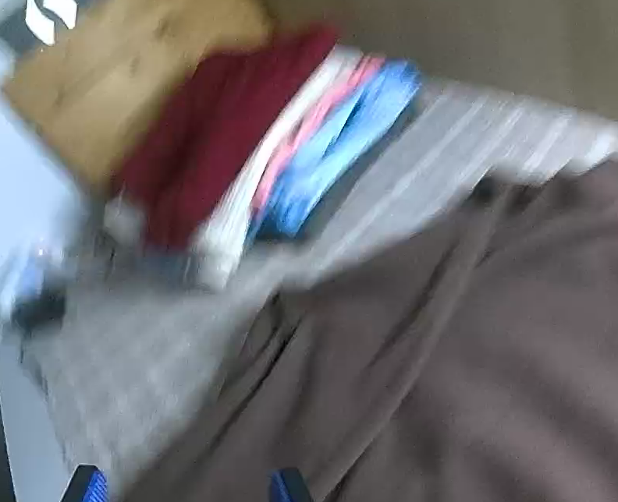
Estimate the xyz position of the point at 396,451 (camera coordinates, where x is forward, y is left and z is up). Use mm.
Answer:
(247, -53, -107)

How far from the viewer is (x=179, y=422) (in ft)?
1.094

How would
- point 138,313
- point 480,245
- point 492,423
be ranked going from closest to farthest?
point 492,423 < point 480,245 < point 138,313

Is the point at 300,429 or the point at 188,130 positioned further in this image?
the point at 188,130

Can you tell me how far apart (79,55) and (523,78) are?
52.6 cm

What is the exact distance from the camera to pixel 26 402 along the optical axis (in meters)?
0.441

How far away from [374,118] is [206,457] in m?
0.337

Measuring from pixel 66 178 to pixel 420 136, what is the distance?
473 millimetres

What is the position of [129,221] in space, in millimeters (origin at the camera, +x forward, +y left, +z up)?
(466, 180, 34)

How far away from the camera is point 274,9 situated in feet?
2.091

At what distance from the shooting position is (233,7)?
0.614 meters

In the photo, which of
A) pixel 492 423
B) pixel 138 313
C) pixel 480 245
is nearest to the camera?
pixel 492 423

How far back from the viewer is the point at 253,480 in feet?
0.881

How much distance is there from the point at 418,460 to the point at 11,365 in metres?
0.525

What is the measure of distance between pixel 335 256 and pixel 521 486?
237 mm

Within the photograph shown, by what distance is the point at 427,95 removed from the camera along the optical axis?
0.519 meters

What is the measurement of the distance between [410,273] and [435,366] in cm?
8.3

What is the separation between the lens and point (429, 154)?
0.442 metres

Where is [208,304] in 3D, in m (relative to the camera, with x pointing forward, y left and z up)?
(0.421, 0.090, -0.048)

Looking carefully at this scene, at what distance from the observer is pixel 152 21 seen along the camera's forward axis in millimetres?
579

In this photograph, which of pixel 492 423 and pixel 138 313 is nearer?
pixel 492 423

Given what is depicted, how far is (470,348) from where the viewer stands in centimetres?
27.7
